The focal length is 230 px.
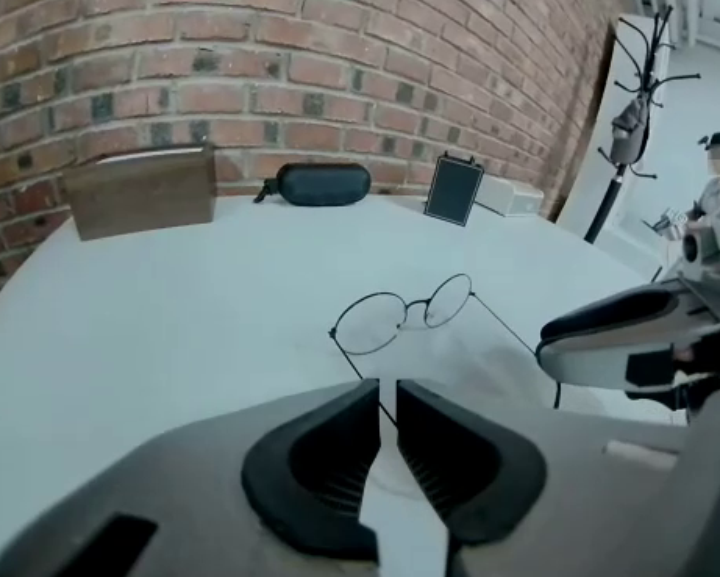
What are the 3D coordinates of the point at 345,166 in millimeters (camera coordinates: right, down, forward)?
(-28, -211, 380)

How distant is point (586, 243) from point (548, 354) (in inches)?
29.53

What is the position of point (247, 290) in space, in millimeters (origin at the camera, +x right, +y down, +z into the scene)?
(-106, 3, 216)

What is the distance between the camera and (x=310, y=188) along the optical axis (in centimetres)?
35.9

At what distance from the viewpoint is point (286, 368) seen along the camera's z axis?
0.534 ft

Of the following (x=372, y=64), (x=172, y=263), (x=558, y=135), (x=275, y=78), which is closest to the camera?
(x=172, y=263)

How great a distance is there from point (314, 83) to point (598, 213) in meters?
1.09

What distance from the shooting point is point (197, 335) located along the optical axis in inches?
6.68

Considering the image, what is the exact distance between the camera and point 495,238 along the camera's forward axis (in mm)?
405

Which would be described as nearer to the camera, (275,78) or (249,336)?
(249,336)

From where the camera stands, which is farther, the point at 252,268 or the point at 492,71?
the point at 492,71

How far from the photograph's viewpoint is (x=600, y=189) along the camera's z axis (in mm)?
733

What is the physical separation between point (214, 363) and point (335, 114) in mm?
441

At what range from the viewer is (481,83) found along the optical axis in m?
0.43

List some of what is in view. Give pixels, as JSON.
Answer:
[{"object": "glasses", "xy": [400, 315]}]

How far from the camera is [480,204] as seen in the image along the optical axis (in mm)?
602

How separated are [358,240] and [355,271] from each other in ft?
0.25

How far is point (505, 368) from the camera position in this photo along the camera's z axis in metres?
0.18
